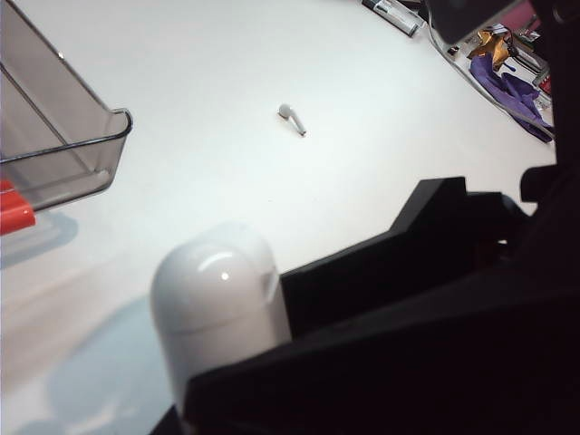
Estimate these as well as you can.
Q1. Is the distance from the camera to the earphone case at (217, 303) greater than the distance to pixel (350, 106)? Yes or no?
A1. No

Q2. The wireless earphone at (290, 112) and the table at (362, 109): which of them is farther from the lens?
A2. table

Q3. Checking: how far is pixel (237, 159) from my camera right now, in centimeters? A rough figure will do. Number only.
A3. 38

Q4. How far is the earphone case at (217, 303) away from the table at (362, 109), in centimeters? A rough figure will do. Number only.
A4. 56

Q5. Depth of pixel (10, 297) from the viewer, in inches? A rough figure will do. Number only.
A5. 8

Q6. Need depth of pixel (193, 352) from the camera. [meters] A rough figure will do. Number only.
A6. 0.07

